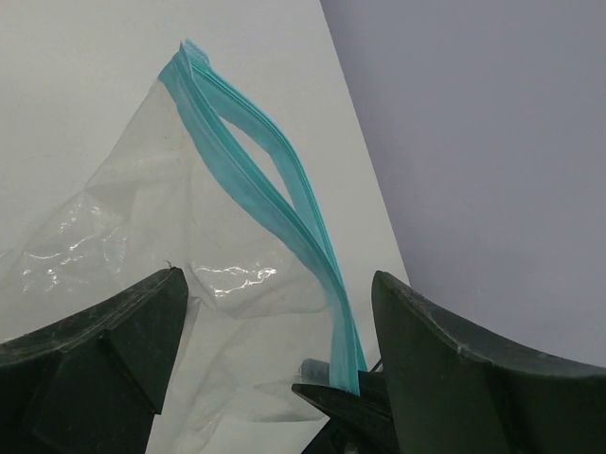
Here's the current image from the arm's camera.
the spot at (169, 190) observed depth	41.3cm
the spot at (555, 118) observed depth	63.6cm
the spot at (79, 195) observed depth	34.1cm
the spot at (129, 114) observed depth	39.5cm
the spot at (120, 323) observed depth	9.2cm
